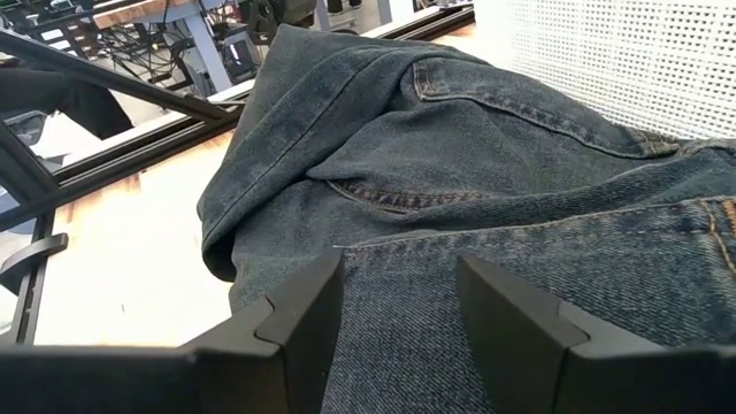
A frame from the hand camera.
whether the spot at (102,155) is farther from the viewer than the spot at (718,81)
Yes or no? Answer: yes
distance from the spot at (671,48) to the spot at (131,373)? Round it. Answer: Just about 13 inches.
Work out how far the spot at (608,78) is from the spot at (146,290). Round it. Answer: Somewhere around 16 inches.
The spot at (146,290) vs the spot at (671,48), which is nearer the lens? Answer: Going with the spot at (671,48).
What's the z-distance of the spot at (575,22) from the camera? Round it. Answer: Around 11 inches.
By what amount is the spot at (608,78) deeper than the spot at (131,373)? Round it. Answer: by 10 inches
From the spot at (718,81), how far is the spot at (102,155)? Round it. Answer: Somewhere around 25 inches.
